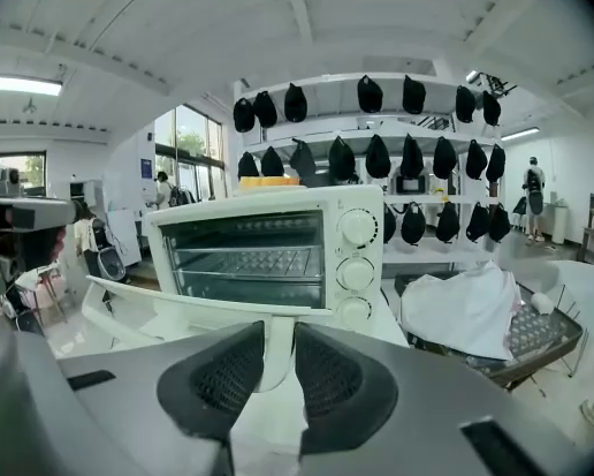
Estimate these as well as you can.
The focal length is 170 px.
Question: Looking at this photo, what's the depth of the point at (311, 176)? Round it. Use a full sentence.
Answer: Along the camera's viewing axis, the point at (311, 176) is 119 cm out.

Question: I want to know how far the point at (183, 127) is from the camera. Round it. Use a full sentence.
Answer: Looking through the camera, the point at (183, 127) is about 445 cm away.

Question: Depth to the point at (124, 242), please. Round it. Use a full sentence.
Answer: The point at (124, 242) appears at a camera distance of 235 cm.

Question: Distance between the point at (311, 176) and the point at (124, 242) please
Round it. Use a full sentence.
Answer: The distance of the point at (311, 176) from the point at (124, 242) is about 350 cm.

Question: What distance is the point at (333, 278) from the camera at? Round it. Tell me briefly.
Answer: The point at (333, 278) sits 25 cm from the camera.

Question: Give me the range from the camera to the point at (385, 286). Round it. Use a full sentence.
Answer: The distance from the camera to the point at (385, 286) comes out to 83 cm.

Question: Find the real distance, not the image one, between the point at (431, 252) and the point at (385, 286). Round it. Use a full sentence.
Answer: As the crow flies, the point at (431, 252) to the point at (385, 286) is 64 cm.

